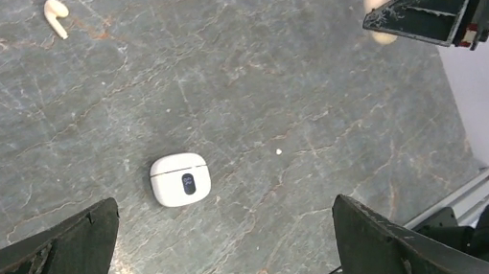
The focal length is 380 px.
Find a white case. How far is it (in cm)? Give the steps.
Position in the image: (178, 179)
Opposite edges: (152, 185), (209, 173)
Span in the image = √((209 − 152)² + (185 − 173)²) = 58 px
True span ≈ 5.2 cm
Depth = focal length × true span / span in the image = 380 × 5.2 / 58 = 34.1 cm
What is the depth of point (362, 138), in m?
0.512
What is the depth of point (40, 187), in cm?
28.2
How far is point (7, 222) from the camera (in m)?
0.265
